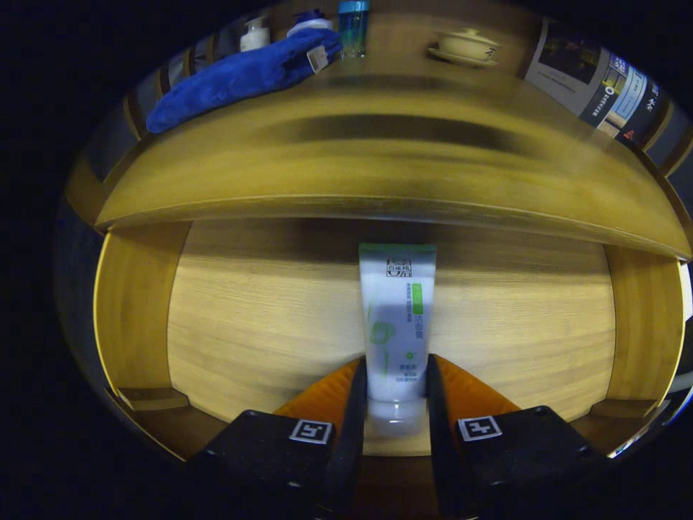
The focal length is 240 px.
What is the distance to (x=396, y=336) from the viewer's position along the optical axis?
0.12m

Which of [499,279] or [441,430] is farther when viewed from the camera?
[499,279]

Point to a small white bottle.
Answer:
(255,35)

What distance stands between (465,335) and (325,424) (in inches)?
4.62

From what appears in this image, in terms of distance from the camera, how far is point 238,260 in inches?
7.49

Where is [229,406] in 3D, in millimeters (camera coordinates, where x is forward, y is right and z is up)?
(151, -116, -144)

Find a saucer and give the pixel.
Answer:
(460,59)

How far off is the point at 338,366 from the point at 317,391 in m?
0.05

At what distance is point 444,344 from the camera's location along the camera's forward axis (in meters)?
0.14

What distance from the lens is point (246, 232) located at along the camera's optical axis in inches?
7.77

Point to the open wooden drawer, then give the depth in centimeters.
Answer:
[260,311], 17.3 centimeters

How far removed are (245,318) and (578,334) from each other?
0.28 m

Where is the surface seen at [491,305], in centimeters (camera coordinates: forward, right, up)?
(14.2, 10.2, -3.7)

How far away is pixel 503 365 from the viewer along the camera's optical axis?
125mm

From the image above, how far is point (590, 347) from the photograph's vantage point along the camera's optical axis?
0.11 m

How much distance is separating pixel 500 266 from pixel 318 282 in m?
0.14

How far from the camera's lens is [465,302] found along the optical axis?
0.15 meters

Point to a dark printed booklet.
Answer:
(595,80)

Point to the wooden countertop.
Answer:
(390, 159)

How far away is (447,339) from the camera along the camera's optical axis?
0.14 m

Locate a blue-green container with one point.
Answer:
(354, 25)

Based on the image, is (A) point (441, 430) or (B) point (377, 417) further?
(B) point (377, 417)

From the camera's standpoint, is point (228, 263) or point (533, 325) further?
point (228, 263)
